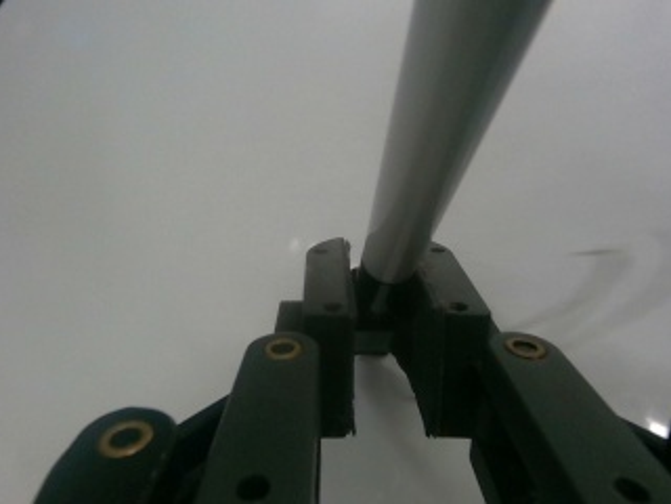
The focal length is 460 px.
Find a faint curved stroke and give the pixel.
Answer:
(628, 261)

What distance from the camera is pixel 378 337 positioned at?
0.11 metres

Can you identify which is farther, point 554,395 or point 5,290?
point 5,290

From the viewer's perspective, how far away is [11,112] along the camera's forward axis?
0.764 ft

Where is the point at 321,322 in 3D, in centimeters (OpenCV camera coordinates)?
(-0.2, 1.2, 7.8)

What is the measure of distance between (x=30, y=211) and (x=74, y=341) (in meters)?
0.07

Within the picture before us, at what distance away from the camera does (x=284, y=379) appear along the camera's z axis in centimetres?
6.5

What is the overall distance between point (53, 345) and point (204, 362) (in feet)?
0.21

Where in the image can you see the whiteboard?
(103, 211)

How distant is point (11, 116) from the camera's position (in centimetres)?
23.2

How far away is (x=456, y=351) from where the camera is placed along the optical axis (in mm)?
77

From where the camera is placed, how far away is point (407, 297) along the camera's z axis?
0.10 meters

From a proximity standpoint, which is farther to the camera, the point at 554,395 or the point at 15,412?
the point at 15,412

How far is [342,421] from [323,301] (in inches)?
0.84

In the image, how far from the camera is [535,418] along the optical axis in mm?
57

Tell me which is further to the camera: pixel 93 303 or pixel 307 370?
pixel 93 303

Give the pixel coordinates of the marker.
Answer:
(447, 116)

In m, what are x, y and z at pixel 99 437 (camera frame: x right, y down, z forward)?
(-0.029, 0.023, 0.056)

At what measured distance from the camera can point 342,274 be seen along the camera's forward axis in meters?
0.09

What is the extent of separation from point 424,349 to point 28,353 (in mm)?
151
